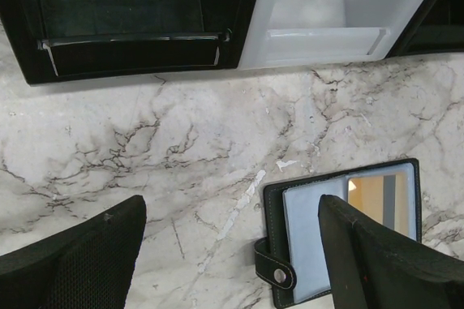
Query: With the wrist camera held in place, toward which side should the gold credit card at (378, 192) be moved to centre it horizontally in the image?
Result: left
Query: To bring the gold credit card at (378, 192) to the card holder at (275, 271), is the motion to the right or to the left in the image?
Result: left
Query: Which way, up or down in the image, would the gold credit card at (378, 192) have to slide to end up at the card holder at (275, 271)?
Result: down
